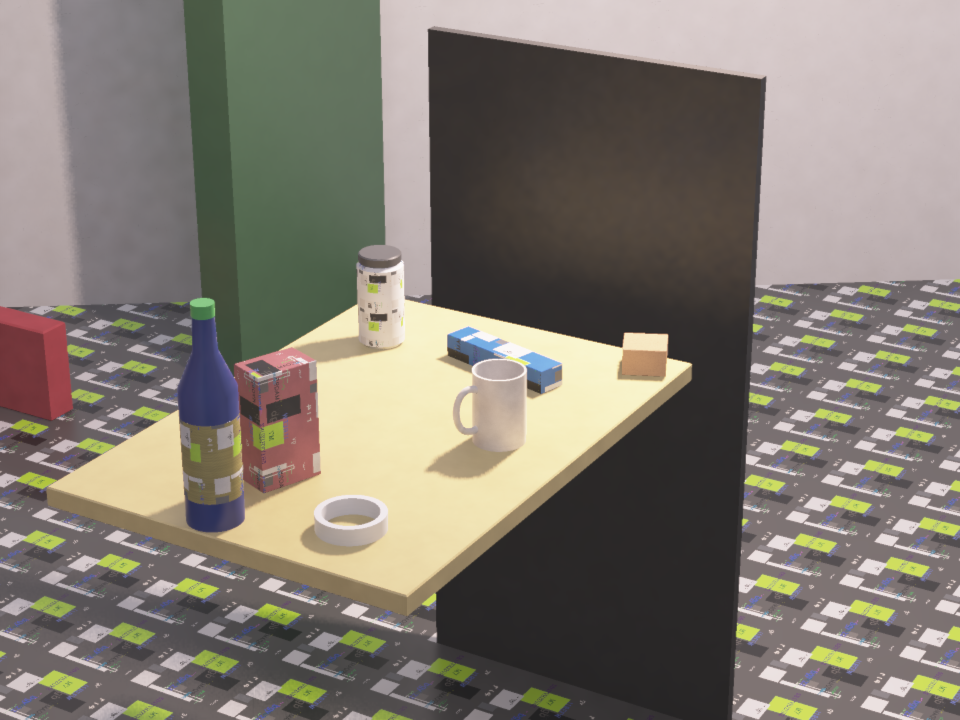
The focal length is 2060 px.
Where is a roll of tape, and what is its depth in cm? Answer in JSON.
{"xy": [351, 532], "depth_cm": 258.7}
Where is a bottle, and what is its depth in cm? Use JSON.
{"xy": [210, 431], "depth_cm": 257.2}
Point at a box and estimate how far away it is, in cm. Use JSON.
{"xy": [278, 419], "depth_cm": 270.1}
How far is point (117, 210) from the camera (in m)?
5.27
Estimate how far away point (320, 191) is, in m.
4.98
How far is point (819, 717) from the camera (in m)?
3.61
